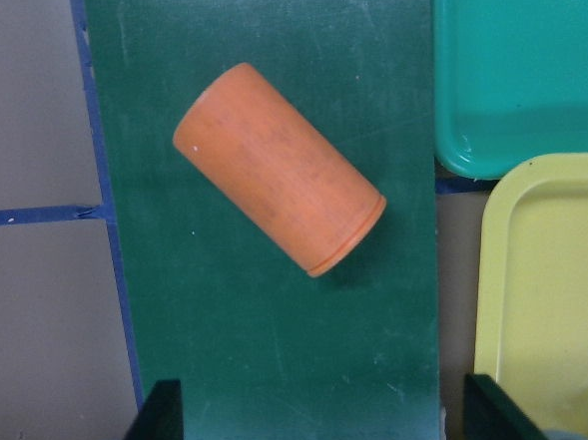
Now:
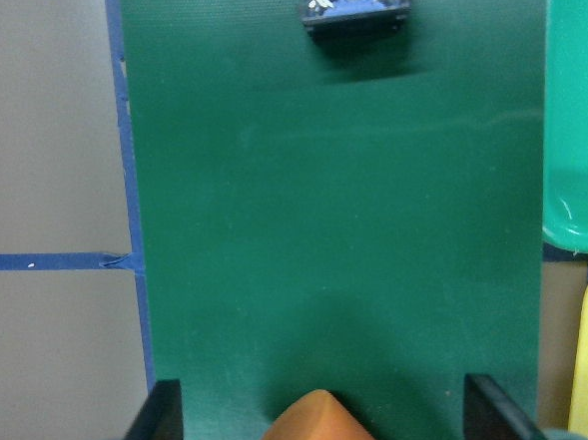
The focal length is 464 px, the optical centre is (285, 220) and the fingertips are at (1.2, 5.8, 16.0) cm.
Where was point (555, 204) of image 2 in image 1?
[458, 139]
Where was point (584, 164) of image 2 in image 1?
[483, 108]
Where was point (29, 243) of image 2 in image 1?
[8, 199]
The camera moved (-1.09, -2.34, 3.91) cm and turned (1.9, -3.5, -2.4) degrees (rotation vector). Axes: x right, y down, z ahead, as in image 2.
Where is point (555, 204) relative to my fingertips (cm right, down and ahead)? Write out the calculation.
Same point in image 1: (458, 139)
Lens distortion: small
With the camera's turn undone = (458, 139) rotated by (-1.9, 3.5, 2.4) degrees = (493, 161)
Parallax in x = 493 − 555 = -62 px
Pixels from centre = 493 − 285 = 208 px
Depth = (focal length × move right − pixels from centre × move ahead) ÷ parallax = (464 × (-1.09) − 208 × 3.91) ÷ (-62) = (-505.76 − 813.28) ÷ (-62) = -1319.04 ÷ (-62) = 21.3 cm
Right of the camera = (x − centre x) × depth ÷ focal length = (555 − 285) × 21.3 ÷ 464 = 12.4 cm
Down from the camera = (y − centre y) × depth ÷ focal length = (204 − 220) × 21.3 ÷ 464 = -0.7 cm
Offset = (right, down, depth) − fingertips = (12.4, -0.7, 21.3) − (1.2, 5.8, 16.0) = (11.2, -6.5, 5.3) cm
Is that point where the fingertips would close? no
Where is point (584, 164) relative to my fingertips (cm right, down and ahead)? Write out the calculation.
Same point in image 1: (483, 108)
Lens distortion: small
With the camera's turn undone = (483, 108) rotated by (-1.9, 3.5, 2.4) degrees = (520, 130)
Parallax in x = 520 − 584 = -64 px
Pixels from centre = 520 − 285 = 235 px
Depth = (focal length × move right − pixels from centre × move ahead) ÷ parallax = (464 × (-1.09) − 235 × 3.91) ÷ (-64) = (-505.76 − 918.85) ÷ (-64) = -1424.61 ÷ (-64) = 22.3 cm
Right of the camera = (x − centre x) × depth ÷ focal length = (584 − 285) × 22.3 ÷ 464 = 14.4 cm
Down from the camera = (y − centre y) × depth ÷ focal length = (164 − 220) × 22.3 ÷ 464 = -2.7 cm
Offset = (right, down, depth) − fingertips = (14.4, -2.7, 22.3) − (1.2, 5.8, 16.0) = (13.2, -8.5, 6.3) cm
Is that point where the fingertips would close? no
